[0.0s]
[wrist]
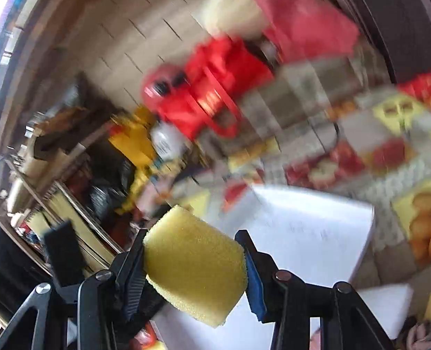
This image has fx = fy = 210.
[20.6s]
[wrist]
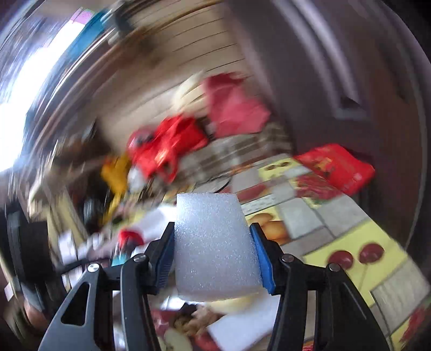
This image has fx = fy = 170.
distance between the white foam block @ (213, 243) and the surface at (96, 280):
73 millimetres
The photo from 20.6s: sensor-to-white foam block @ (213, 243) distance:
101 millimetres
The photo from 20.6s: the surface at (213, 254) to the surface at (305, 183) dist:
304 millimetres
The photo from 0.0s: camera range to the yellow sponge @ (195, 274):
90 millimetres
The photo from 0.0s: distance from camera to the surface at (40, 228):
1016 millimetres
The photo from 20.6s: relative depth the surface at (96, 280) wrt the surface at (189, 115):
-727 millimetres
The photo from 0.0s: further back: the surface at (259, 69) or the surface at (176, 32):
the surface at (176, 32)
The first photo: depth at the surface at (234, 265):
95 millimetres
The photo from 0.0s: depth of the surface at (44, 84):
930 millimetres
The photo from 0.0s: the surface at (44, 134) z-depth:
609 millimetres
